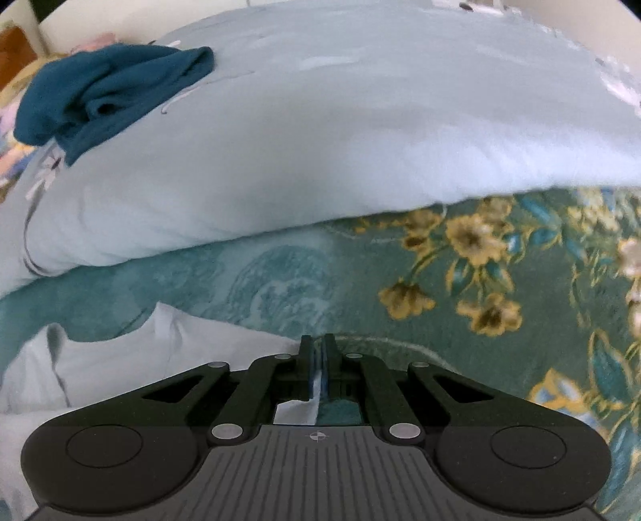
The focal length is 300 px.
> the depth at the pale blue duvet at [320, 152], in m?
0.184m
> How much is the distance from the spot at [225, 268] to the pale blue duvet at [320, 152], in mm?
101mm
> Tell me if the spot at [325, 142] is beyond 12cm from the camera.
yep
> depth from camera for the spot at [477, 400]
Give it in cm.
6.8cm
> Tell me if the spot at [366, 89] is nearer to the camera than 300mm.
yep
